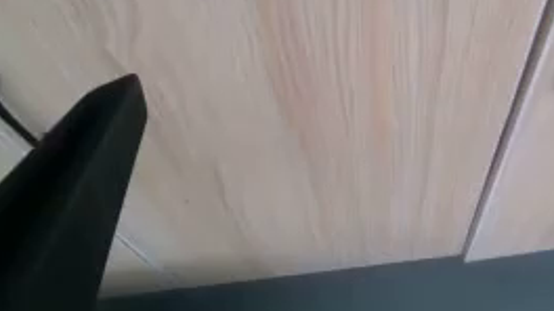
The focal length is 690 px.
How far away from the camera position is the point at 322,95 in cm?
55.5

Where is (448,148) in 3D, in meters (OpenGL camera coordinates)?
(0.172, 0.007, -0.674)

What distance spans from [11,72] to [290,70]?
19.5 centimetres

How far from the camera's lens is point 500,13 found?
46.7 centimetres

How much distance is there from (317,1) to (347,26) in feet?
0.125

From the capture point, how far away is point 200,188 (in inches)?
28.18

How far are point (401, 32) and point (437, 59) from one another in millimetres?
54

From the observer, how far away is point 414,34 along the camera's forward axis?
485 millimetres

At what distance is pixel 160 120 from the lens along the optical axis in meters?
0.577

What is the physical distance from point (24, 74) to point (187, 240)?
41.3 cm

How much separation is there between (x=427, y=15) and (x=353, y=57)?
68 mm

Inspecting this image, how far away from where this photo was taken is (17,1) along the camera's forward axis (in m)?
0.427

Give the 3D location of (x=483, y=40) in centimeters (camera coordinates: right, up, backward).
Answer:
(15.6, 8.6, -50.0)

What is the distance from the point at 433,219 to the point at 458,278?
26.0 centimetres

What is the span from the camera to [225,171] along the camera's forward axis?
681mm

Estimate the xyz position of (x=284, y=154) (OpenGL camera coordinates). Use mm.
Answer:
(9, 2, -654)

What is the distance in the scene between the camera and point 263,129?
1.980ft

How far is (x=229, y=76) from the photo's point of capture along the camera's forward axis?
0.520 metres
